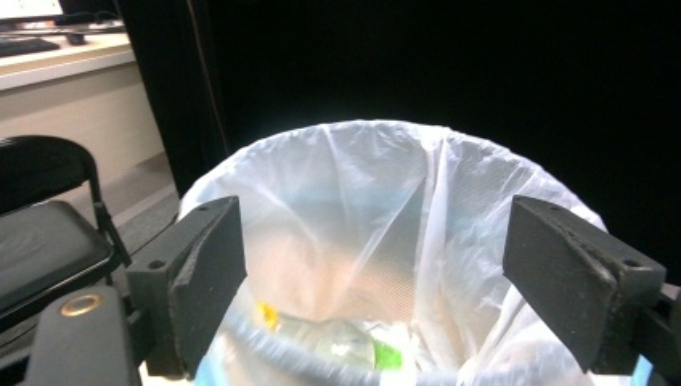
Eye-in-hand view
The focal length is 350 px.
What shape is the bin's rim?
The bin's rim is round.
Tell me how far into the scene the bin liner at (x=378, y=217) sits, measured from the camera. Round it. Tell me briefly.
Maybe 33 cm.
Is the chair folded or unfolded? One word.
Unfolded
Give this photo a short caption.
Gripper over a lined trash bin
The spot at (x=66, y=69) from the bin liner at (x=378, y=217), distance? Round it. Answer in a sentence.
It comes to 140 cm.
